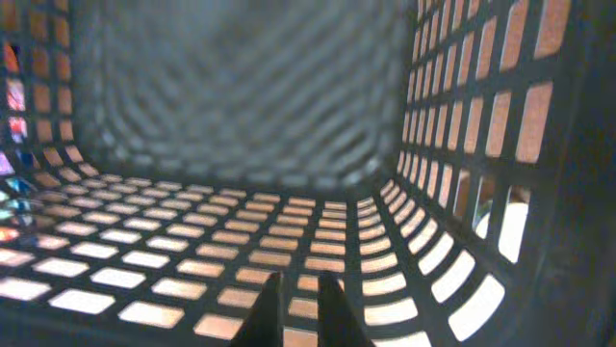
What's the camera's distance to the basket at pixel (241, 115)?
The basket at pixel (241, 115) sits about 34.3 cm away.

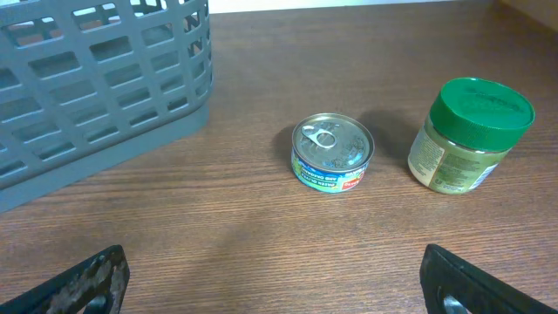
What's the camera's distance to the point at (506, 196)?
The point at (506, 196) sits about 26.0 cm away.

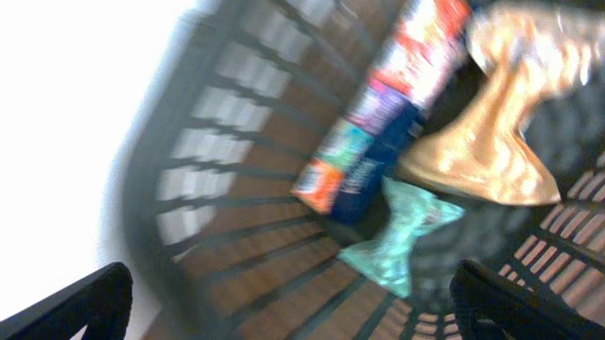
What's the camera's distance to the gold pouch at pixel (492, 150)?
The gold pouch at pixel (492, 150) sits about 29.3 cm away.

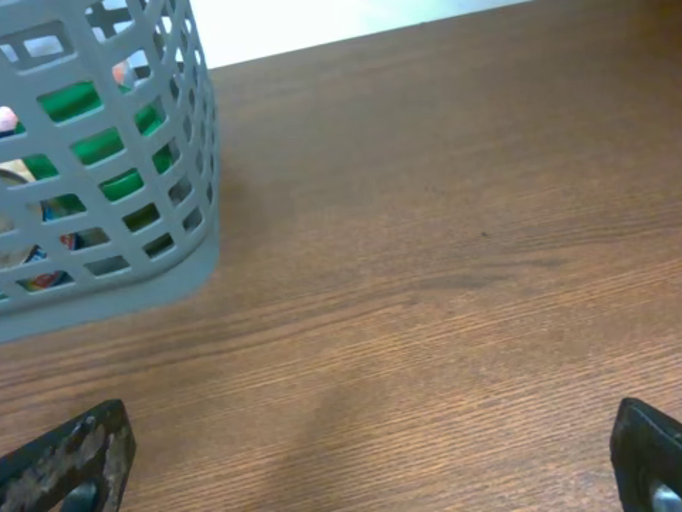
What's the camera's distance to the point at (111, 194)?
The point at (111, 194) sits about 25.9 cm away.

